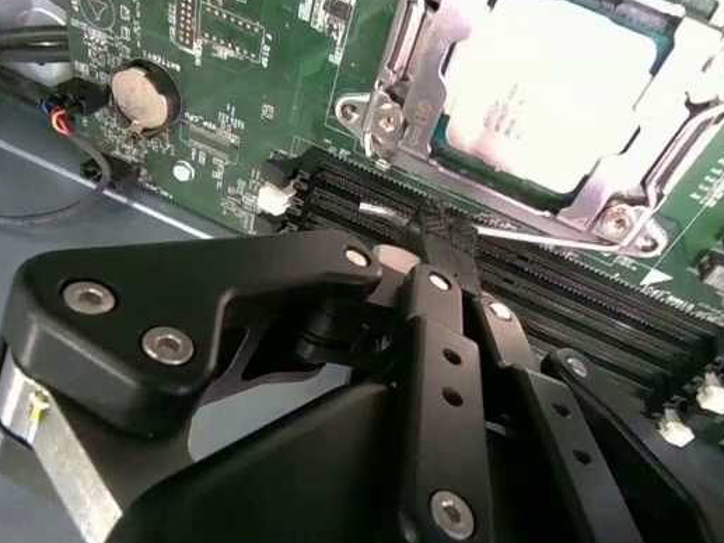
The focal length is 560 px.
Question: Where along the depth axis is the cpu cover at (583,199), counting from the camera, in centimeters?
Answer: 14.8 centimeters

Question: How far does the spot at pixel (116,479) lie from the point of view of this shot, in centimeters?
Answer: 6.5 centimeters

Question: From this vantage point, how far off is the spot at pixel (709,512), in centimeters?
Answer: 8.4 centimeters

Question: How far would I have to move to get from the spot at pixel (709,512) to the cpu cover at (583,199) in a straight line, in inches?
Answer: 3.4 inches

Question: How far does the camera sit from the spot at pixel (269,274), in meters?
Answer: 0.095 meters

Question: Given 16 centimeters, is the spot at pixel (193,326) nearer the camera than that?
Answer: yes

